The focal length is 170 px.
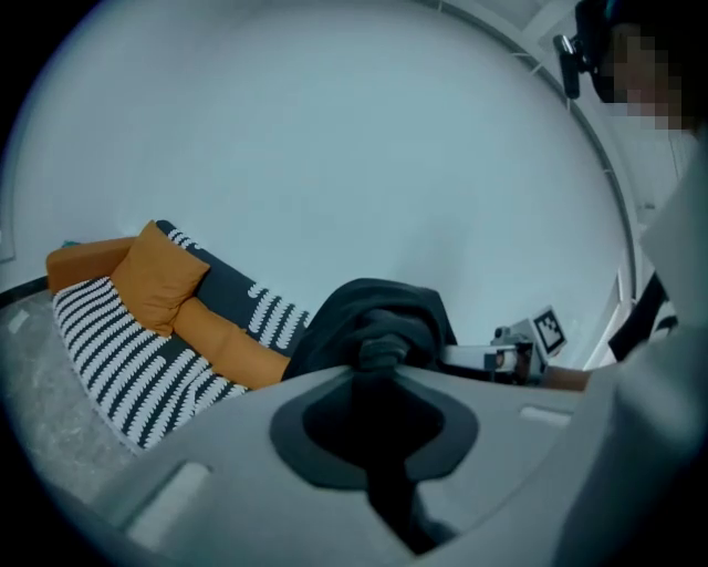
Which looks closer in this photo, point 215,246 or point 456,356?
point 456,356

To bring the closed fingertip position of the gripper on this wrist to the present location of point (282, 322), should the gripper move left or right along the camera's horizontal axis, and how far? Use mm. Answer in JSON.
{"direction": "left", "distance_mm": 336}

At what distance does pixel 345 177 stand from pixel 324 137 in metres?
0.21

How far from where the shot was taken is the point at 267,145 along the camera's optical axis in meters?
0.55

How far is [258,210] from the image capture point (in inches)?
24.35

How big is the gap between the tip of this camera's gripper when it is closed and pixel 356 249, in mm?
598

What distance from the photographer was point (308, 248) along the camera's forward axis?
26.33 inches

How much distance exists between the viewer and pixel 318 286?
0.71 m

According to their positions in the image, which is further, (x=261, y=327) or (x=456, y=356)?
(x=261, y=327)

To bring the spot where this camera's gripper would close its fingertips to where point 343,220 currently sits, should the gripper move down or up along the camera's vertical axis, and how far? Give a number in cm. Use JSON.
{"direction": "up", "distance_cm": 30.2}

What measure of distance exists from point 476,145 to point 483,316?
0.88 meters

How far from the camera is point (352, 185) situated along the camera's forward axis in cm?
61.5

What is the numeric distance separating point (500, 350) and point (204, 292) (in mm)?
971

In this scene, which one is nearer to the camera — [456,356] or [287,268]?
[456,356]

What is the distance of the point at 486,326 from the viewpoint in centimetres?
80.0

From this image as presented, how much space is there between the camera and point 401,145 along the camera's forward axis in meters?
0.57

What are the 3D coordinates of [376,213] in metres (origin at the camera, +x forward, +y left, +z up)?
(0.644, -0.073, 0.280)

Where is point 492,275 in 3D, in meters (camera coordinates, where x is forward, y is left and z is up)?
(0.725, -0.691, 0.037)

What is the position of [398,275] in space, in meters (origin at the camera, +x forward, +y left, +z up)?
(0.707, -0.173, 0.031)

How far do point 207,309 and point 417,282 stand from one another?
936 millimetres

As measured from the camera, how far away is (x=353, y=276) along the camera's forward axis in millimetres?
703

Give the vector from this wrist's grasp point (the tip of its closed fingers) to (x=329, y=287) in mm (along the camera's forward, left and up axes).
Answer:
(602, 135, 32)

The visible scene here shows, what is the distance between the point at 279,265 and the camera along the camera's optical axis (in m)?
0.68

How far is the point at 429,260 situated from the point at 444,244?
3.93 inches

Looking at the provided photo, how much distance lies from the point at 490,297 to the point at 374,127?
3.250ft
